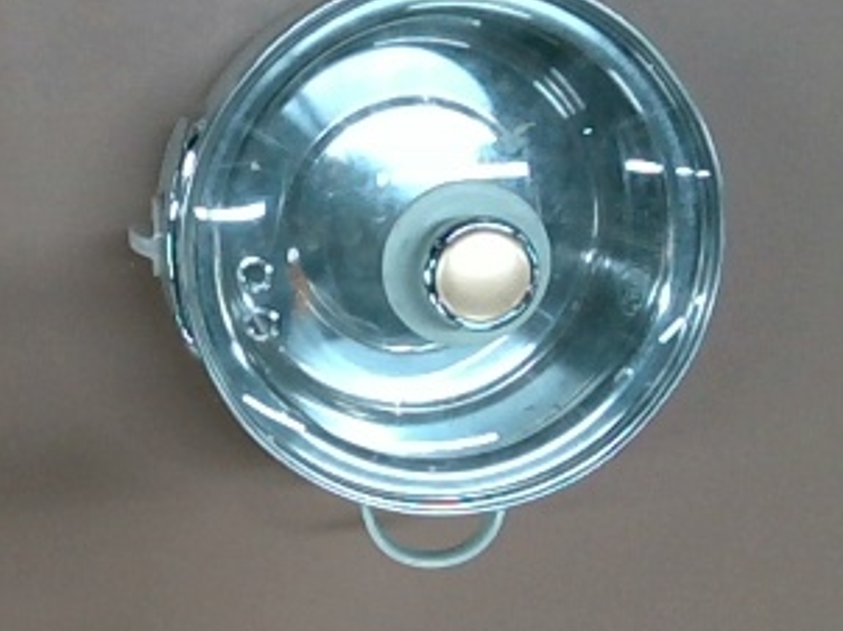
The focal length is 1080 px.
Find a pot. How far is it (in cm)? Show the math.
Position in the image: (436, 233)
Edge pixels: (249, 430), (646, 41)
Size in pixels = √((646 - 249)² + (430 - 41)²) = 556 px
Real size ≈ 24.3 cm
Depth = focal length · real size / size in pixels = 1080 · 24.3 / 556 = 47.2 cm
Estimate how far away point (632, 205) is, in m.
0.525
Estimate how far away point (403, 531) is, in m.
0.640
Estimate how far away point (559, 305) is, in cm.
56.4
